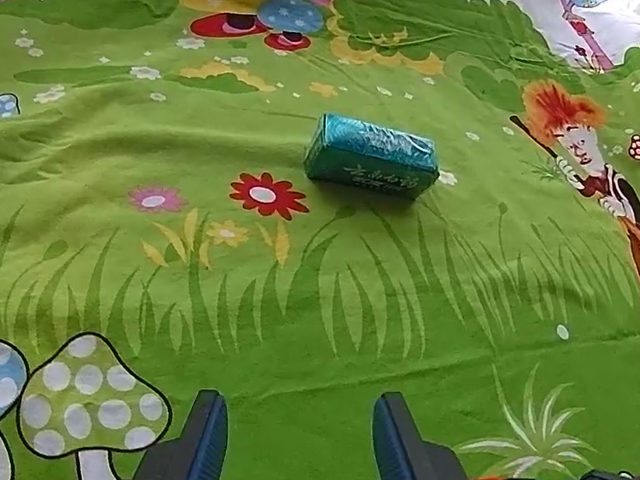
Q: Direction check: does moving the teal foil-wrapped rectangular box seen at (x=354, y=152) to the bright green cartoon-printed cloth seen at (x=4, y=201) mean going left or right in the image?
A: Left
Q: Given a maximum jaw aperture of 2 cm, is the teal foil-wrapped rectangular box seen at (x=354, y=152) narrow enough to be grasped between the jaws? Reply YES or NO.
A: NO
